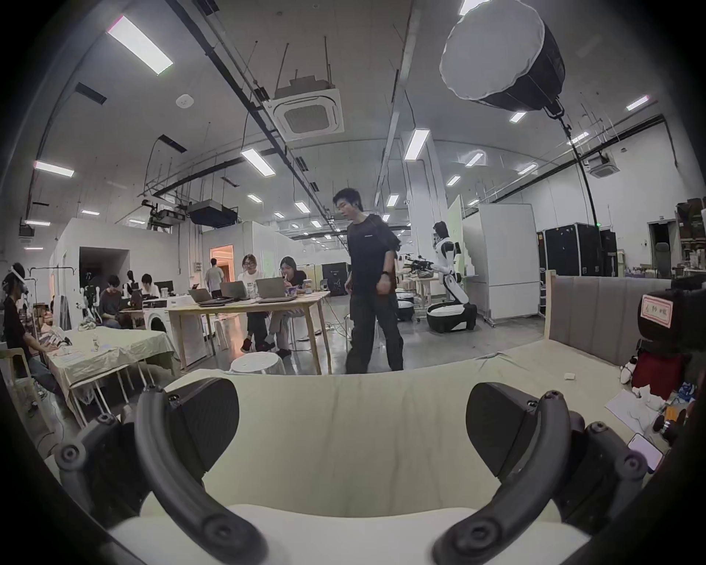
Weighing the surface at (514, 215) against the surface at (204, 252) for camera distance, the nearer is the surface at (514, 215).
When the surface at (171, 259) and the surface at (530, 288) are compared by distance to the camera, the closer is the surface at (530, 288).
The range from the camera to the surface at (317, 146) is 18.4 ft.
The surface at (178, 348) is at a depth of 5.6 ft.
Between the surface at (171, 259) and the surface at (514, 215), the distance is 30.3 ft.
The z-distance from the camera to the surface at (502, 346) is 6.1 ft.
